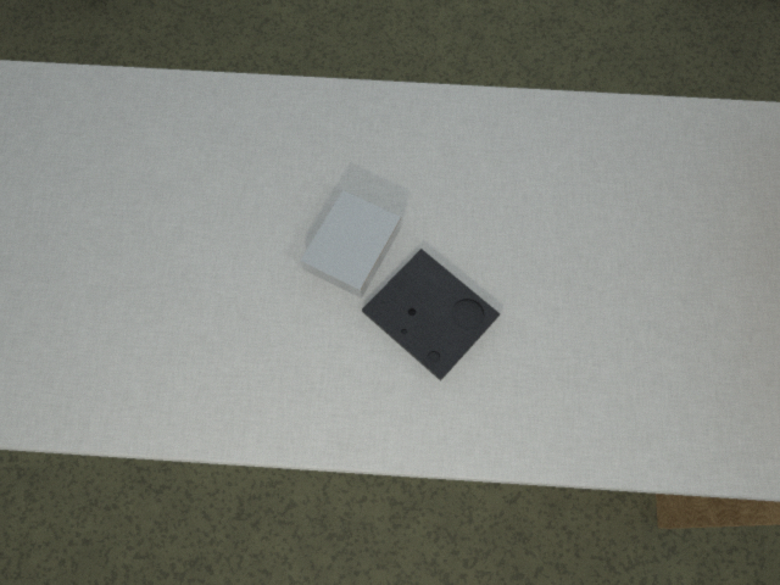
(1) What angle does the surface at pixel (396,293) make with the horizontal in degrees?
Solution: 0
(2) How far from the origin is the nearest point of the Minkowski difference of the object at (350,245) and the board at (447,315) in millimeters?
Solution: 11
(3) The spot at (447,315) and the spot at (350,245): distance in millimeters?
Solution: 137
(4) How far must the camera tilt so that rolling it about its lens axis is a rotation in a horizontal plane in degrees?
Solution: 20
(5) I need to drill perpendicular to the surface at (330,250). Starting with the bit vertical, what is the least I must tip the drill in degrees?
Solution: 0
